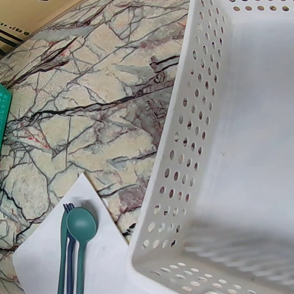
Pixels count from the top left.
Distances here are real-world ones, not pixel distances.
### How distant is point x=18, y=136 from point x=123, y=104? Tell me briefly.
Estimated: 23.7 centimeters.

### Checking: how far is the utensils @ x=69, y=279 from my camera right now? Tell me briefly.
I'd estimate 33.3 centimeters.

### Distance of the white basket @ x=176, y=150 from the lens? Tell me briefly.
Maybe 23.0 centimeters.

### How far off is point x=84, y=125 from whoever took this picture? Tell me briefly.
It's roughly 39.7 centimeters from the lens.

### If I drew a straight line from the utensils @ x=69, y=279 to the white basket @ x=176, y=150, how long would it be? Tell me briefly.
Looks like 22.8 centimeters.

